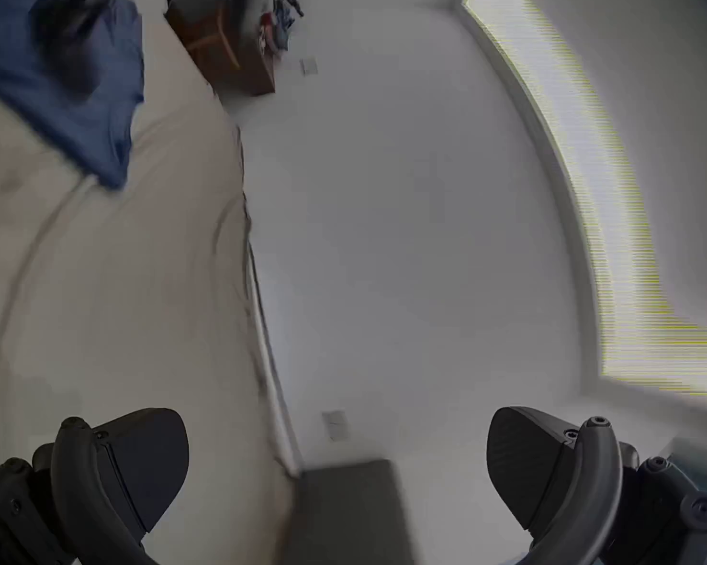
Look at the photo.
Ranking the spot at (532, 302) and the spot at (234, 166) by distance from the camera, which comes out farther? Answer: The spot at (532, 302).
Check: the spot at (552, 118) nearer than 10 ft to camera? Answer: Yes.
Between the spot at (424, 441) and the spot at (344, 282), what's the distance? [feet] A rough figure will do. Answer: 3 ft.
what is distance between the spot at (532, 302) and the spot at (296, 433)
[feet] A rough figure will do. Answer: 5 ft.
